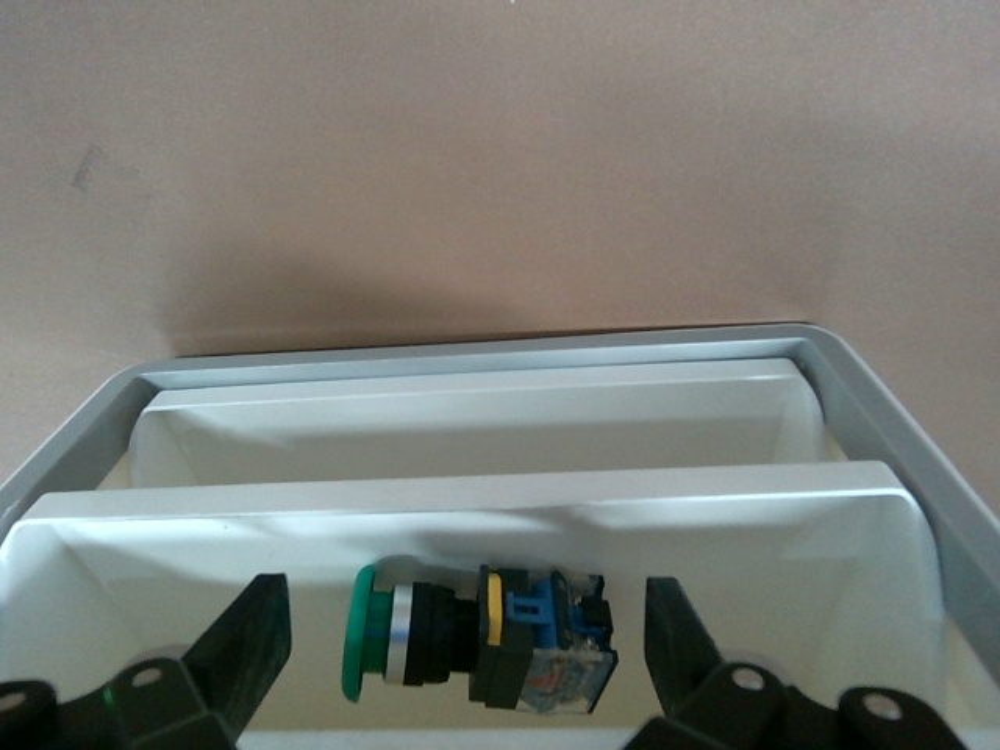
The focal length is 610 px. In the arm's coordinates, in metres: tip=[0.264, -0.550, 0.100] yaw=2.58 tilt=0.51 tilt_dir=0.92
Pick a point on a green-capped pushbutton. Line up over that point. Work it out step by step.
Green-capped pushbutton: at (424, 633)
Spot straight below the gripper: (473, 551)
Error right in the picture ~ -0.013 m
Error up in the picture ~ -0.013 m
Picture right, in the arm's axes = (cos(yaw), sin(yaw)) = (cos(2.58), sin(2.58)) = (-0.846, 0.533)
Picture up, in the arm's axes = (-sin(yaw), cos(yaw)) = (-0.533, -0.846)
Move = error right * picture right + error up * picture up = -0.013 * (-0.846, 0.533) + (-0.013) * (-0.533, -0.846) = (0.018, 0.004) m
New position = tip + move = (0.264, -0.550) + (0.018, 0.004) = (0.282, -0.546) m
Length of the move = sqrt(0.018**2 + 0.004**2) = 0.018 m
Lined up to begin with (within 0.02 m)? 0.018 < 0.02, so yes
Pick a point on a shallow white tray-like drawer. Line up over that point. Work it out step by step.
Shallow white tray-like drawer: at (471, 492)
Spot straight below the gripper: (473, 551)
Error right in the picture ~ 0.001 m
Error up in the picture ~ 0.021 m
Picture right, in the arm's axes = (cos(yaw), sin(yaw)) = (cos(2.58), sin(2.58)) = (-0.846, 0.533)
Picture up, in the arm's axes = (-sin(yaw), cos(yaw)) = (-0.533, -0.846)
Move = error right * picture right + error up * picture up = 0.001 * (-0.846, 0.533) + 0.021 * (-0.533, -0.846) = (-0.012, -0.017) m
New position = tip + move = (0.264, -0.550) + (-0.012, -0.017) = (0.252, -0.567) m
Length of the move = sqrt((-0.012)**2 + (-0.017)**2) = 0.021 m
Lined up to begin with (within 0.02 m)? 0.021 >= 0.02, so no
